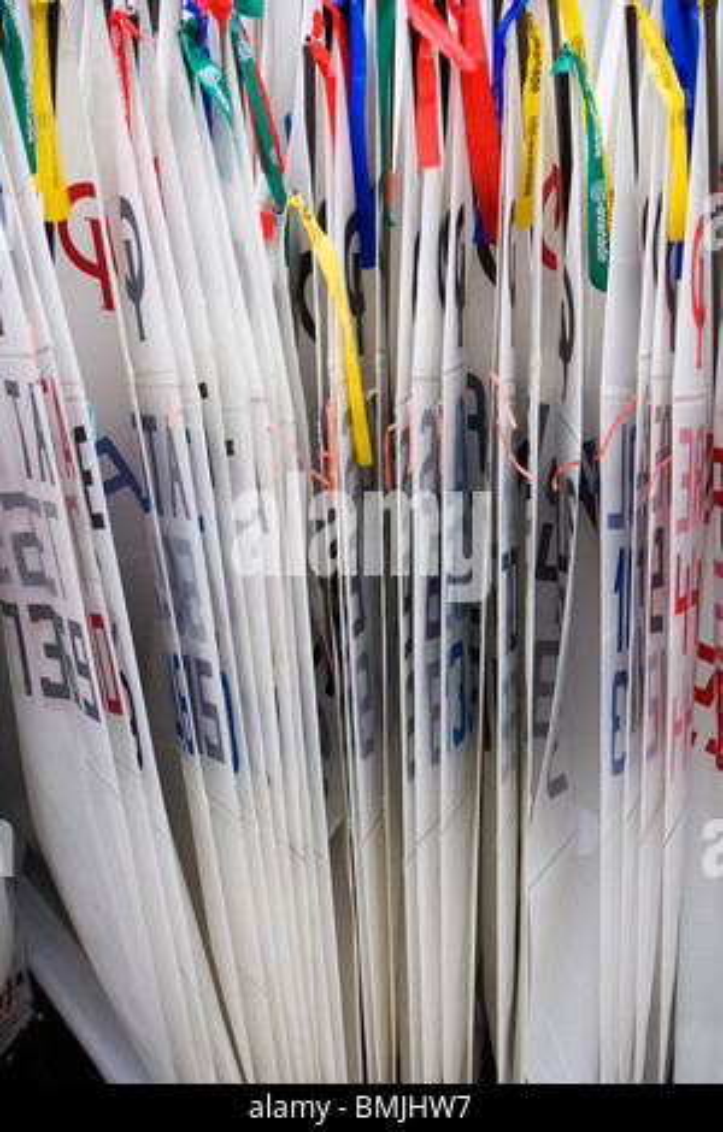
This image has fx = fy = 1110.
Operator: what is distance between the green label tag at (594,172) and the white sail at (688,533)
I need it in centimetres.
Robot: 66.3 centimetres
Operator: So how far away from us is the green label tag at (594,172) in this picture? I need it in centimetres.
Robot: 190.9 centimetres
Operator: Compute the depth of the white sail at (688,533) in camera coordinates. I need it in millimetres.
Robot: 2049 millimetres
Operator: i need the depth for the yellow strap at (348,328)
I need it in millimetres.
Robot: 1984 millimetres
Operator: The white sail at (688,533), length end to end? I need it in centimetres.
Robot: 191.3 centimetres
